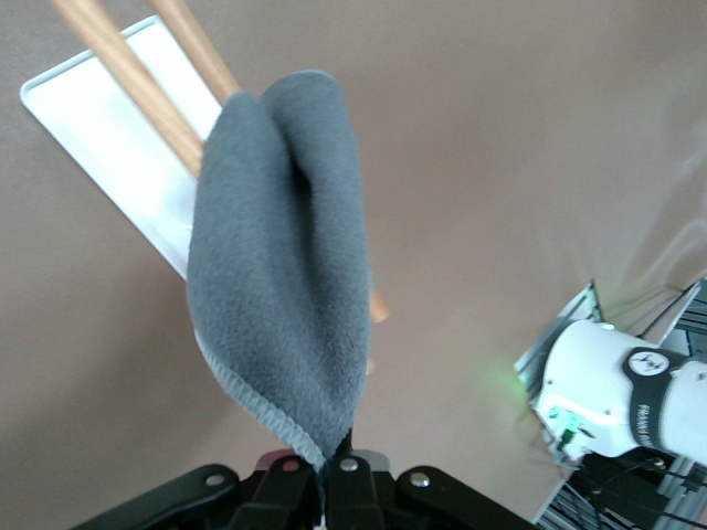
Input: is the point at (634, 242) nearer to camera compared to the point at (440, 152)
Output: no
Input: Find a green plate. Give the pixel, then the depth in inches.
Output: No green plate in view, so I can't say.
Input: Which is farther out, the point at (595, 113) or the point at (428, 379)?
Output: the point at (595, 113)
